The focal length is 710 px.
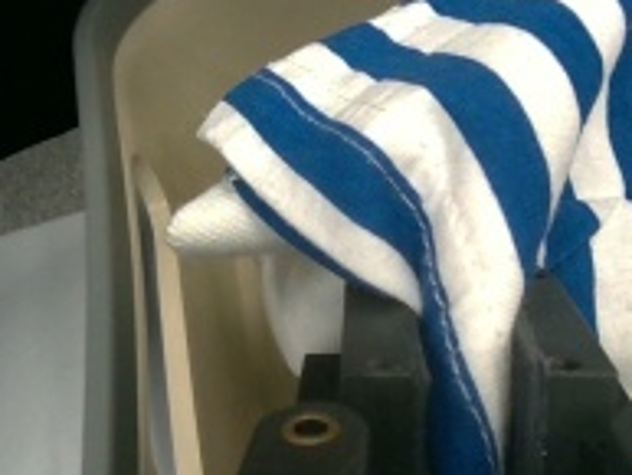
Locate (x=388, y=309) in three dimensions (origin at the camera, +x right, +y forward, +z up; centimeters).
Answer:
(0.9, 9.1, -0.9)

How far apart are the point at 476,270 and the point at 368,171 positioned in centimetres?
1.9

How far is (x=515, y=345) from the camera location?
8.5 centimetres

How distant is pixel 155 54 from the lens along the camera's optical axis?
194mm

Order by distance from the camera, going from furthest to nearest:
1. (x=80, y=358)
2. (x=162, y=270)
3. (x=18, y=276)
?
(x=18, y=276) > (x=80, y=358) > (x=162, y=270)

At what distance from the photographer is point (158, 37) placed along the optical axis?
0.194 m

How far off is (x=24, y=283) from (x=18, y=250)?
0.052ft

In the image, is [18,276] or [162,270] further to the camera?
[18,276]

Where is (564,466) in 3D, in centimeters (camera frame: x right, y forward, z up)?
(2.7, 7.3, -2.4)

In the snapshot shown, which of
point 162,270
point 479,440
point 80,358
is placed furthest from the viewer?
point 80,358

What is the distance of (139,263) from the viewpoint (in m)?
0.142

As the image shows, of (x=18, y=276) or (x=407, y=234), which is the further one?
(x=18, y=276)

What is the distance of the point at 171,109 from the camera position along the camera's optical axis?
20.0cm

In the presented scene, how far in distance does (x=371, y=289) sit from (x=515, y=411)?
24mm

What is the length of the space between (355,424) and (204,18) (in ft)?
0.506

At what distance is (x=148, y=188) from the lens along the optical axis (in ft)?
0.575

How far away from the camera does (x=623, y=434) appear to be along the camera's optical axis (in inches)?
2.57

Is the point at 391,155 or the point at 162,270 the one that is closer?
the point at 391,155

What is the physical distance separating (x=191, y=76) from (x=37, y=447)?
11.5cm

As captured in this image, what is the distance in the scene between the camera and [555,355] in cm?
7.6

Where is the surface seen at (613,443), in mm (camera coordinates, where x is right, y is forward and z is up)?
(28, 65, -20)

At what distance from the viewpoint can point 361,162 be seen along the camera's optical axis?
9.3cm
